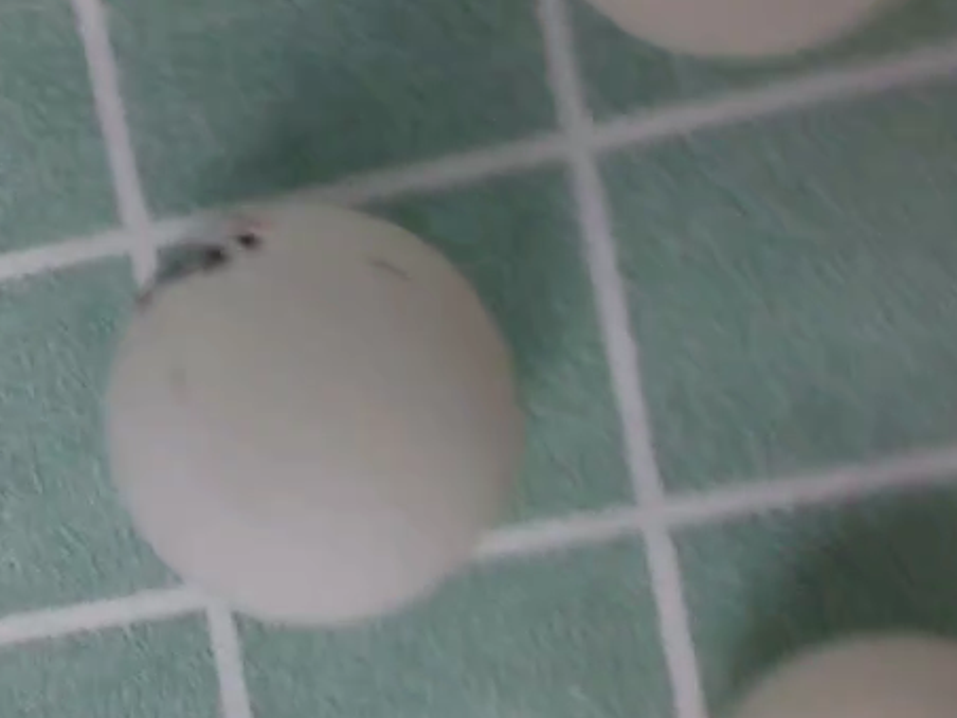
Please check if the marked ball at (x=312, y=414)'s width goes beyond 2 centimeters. yes
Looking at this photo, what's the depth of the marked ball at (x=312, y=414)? 17.8 centimeters
